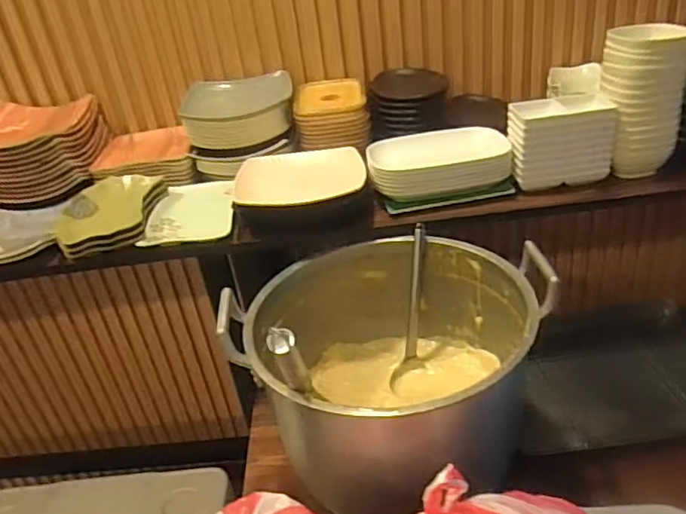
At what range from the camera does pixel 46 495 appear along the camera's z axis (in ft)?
4.221

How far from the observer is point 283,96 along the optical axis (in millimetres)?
1038

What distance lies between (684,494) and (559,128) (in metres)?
0.527

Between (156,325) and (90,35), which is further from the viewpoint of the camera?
(90,35)

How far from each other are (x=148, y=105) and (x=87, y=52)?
0.147 m

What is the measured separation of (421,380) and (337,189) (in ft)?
1.087

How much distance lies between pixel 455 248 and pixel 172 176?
0.533m

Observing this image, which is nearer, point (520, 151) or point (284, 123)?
point (520, 151)

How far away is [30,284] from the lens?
0.841 m

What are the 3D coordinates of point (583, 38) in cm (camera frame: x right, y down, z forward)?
(47.0, -42.7, 114.0)

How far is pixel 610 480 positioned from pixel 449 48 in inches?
31.87

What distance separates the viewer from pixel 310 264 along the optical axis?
0.875 meters

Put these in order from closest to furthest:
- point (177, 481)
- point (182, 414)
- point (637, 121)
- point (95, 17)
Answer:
point (637, 121) < point (182, 414) < point (95, 17) < point (177, 481)

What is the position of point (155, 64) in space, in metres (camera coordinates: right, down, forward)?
(-0.375, -0.385, 1.169)

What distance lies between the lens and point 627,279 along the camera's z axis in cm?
143.7

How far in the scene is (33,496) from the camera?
129.1 centimetres

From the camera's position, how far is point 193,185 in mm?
1069

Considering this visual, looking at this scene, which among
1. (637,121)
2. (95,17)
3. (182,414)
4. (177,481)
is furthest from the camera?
(177,481)

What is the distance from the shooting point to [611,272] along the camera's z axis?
143.0 cm

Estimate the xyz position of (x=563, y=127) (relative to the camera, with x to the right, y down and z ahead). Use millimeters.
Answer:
(329, -193, 872)

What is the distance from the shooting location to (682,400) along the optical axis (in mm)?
909

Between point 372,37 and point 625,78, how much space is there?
49.0 cm

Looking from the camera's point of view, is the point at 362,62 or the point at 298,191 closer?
the point at 298,191
